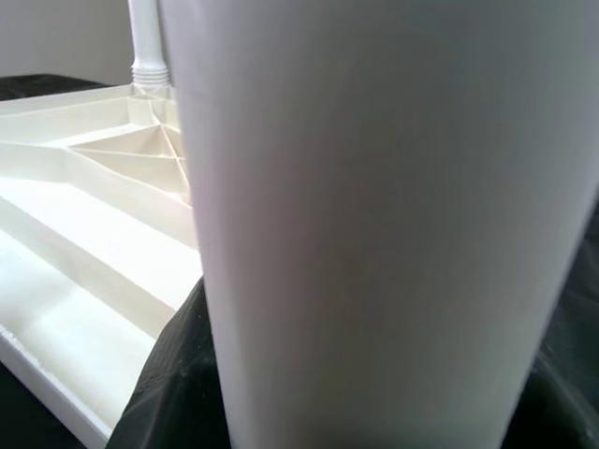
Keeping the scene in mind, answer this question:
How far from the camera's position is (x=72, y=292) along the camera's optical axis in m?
0.196

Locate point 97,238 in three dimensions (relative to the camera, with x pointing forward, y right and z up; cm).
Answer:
(24.1, -12.9, -1.2)

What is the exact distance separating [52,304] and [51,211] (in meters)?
0.100

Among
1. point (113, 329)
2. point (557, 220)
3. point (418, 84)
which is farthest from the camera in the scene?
point (113, 329)

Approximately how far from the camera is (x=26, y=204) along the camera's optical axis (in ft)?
0.869

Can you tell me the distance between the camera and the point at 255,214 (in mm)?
49

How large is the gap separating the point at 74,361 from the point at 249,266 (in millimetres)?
147

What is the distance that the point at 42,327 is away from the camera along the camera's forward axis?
0.564 feet

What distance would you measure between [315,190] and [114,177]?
271 millimetres

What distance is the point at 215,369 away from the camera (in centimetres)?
6.1

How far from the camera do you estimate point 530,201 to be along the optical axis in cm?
4.9

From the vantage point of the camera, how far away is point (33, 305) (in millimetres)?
184

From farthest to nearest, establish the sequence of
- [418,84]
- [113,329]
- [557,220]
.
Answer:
[113,329] → [557,220] → [418,84]

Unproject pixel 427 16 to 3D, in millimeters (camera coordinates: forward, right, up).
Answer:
(37, 13, 20)

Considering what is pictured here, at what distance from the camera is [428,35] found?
0.124ft

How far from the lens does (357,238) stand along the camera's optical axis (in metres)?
0.047

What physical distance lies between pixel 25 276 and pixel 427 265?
22.6cm

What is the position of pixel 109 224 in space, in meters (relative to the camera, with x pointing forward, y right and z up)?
(0.255, -0.129, -0.004)

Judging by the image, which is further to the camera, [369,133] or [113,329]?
[113,329]

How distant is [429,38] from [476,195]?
18mm

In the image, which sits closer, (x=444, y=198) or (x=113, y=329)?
(x=444, y=198)

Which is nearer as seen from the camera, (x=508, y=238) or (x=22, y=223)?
(x=508, y=238)
